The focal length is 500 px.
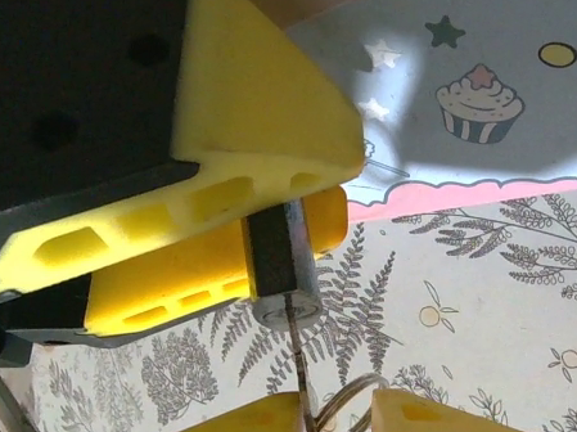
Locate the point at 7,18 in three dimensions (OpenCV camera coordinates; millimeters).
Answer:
(-40, -28, 75)

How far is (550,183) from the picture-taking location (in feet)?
0.329

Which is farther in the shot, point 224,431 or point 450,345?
point 450,345

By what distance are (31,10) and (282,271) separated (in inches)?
2.15

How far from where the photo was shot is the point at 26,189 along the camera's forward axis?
0.214 feet

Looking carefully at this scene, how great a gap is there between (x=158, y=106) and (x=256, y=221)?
0.028 metres

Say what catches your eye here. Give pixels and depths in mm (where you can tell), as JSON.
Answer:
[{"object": "box", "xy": [521, 58], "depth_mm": 83}, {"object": "padlock", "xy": [275, 253], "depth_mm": 88}, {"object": "key", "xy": [297, 354]}]

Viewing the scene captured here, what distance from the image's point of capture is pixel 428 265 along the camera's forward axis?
193 millimetres

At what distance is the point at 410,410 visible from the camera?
0.079m

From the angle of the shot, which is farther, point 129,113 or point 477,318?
point 477,318

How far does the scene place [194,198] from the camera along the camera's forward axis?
8.1 centimetres

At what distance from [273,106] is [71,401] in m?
0.372

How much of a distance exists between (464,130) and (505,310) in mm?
94

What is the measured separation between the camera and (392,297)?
0.202 metres

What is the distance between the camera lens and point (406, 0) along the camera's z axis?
85 millimetres

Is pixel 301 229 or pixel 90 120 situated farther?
pixel 301 229

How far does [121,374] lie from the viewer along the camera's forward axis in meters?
0.336

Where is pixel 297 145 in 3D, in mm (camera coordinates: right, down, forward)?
(2, -11, 80)
